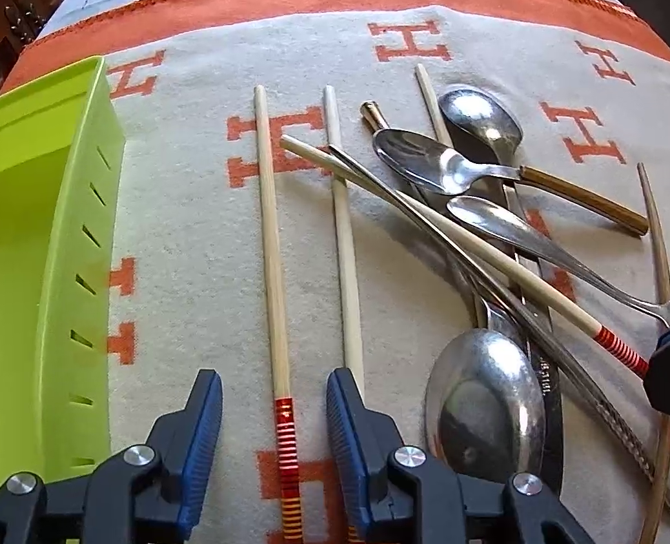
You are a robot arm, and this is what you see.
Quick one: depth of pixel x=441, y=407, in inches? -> 4.7 in
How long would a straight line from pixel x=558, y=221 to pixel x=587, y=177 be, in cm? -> 4.2 cm
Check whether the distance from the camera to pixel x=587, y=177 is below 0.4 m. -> yes
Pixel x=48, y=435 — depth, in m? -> 0.078 m
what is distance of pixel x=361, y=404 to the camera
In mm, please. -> 100 mm
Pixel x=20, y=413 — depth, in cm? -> 11.5 cm
